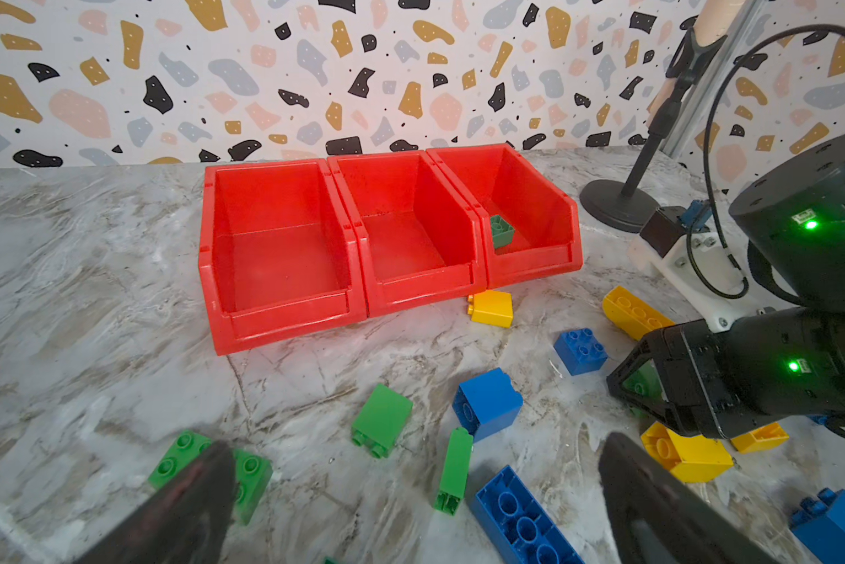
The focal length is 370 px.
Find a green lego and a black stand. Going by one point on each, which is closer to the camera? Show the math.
Green lego: at (380, 422), depth ~ 27.2 cm
Black stand: at (623, 206), depth ~ 53.1 cm
Comparison: 27.2 < 53.1
Closer to the camera: green lego
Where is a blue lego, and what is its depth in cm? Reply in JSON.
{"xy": [839, 530], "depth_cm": 23.6}
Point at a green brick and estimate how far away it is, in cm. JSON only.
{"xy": [457, 459], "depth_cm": 24.4}
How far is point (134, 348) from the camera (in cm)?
30.7
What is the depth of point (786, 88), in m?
0.604
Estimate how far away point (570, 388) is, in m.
0.327
